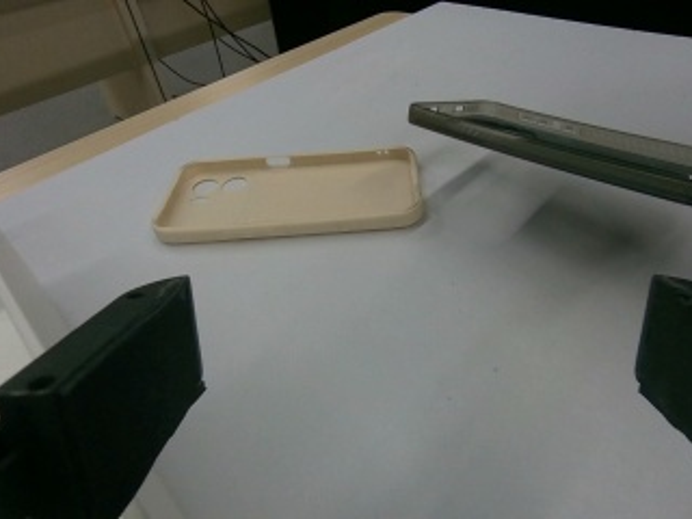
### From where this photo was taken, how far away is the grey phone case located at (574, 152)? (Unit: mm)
203

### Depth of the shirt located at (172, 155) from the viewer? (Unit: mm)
Not in this picture

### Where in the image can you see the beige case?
(295, 195)

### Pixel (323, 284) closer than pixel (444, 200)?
Yes

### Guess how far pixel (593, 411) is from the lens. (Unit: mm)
182

